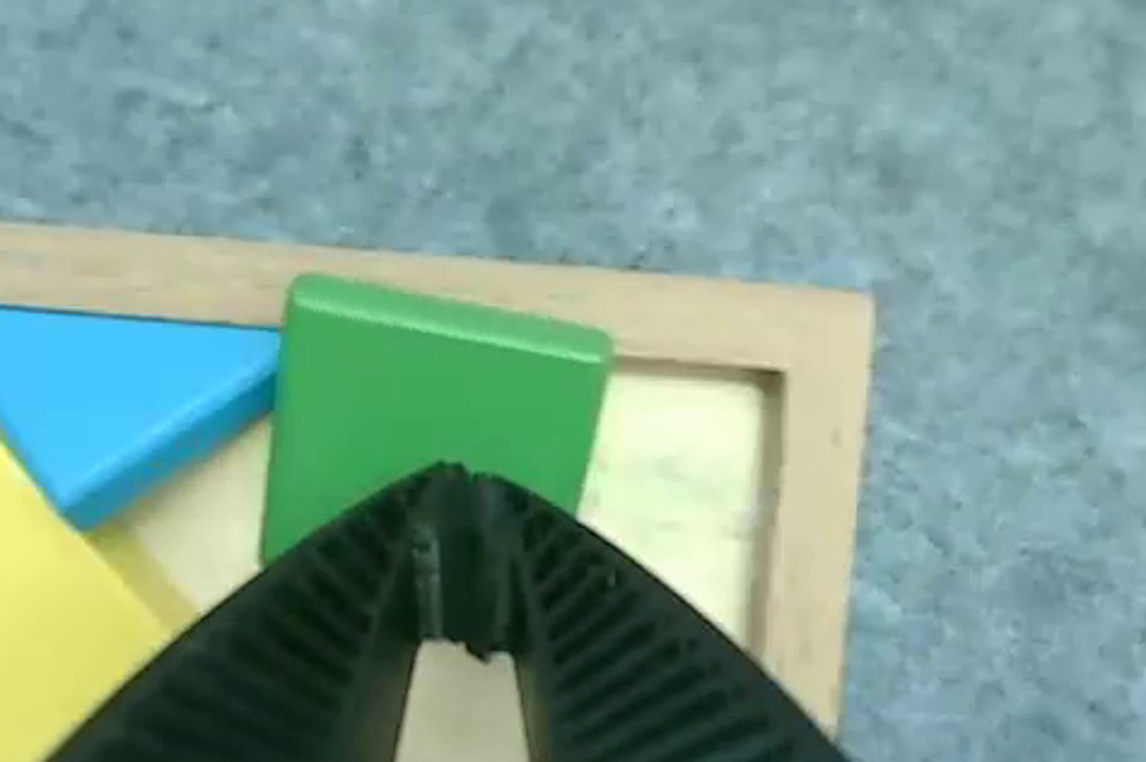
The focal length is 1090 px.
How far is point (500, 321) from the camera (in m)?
0.124
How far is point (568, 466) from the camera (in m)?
0.125
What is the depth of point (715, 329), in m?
0.127
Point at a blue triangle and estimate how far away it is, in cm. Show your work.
Pixel: (100, 389)
Endpoints: (84, 529), (101, 315)
Span in pixels = sqrt((101 - 84)^2 + (529 - 315)^2) = 215 px
True span ≈ 2.5 cm
Depth = focal length * true span / span in pixels = 1090 * 2.5 / 215 = 12.7 cm
